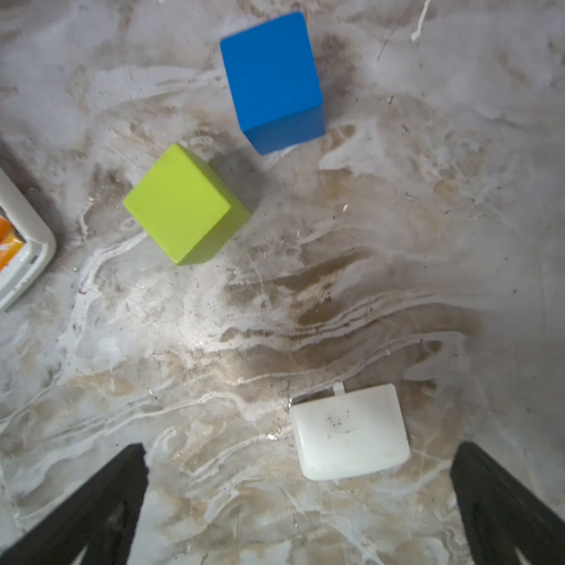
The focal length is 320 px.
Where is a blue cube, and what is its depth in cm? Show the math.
Pixel: (269, 61)
Endpoints: (232, 95), (316, 74)
Size in the image = sqrt((316 - 232)^2 + (95 - 74)^2) = 87 px
True size: about 2.9 cm
Distance = focal length * true size / size in the image = 320 * 2.9 / 87 = 10.7 cm
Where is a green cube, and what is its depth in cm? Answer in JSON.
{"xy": [181, 203], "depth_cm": 11.3}
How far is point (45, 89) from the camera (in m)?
0.146
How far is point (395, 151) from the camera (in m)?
0.134
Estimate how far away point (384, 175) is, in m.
0.135
